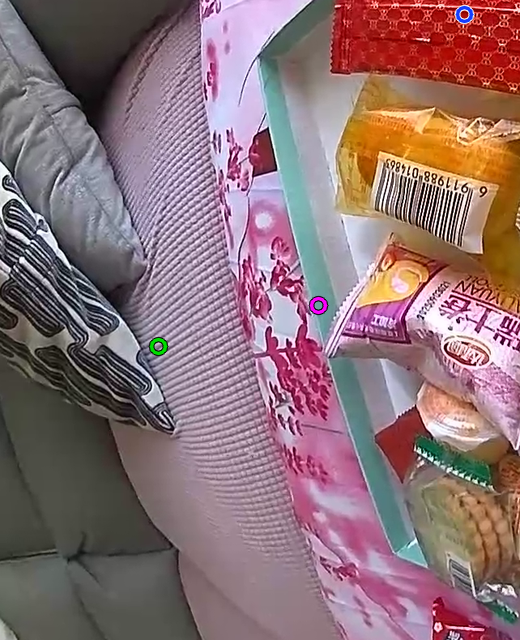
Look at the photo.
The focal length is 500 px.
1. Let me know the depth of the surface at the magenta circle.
9.9 inches
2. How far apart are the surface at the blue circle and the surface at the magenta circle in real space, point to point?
6.1 inches
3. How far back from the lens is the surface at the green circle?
19.2 inches
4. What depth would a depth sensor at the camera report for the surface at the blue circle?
5.4 inches
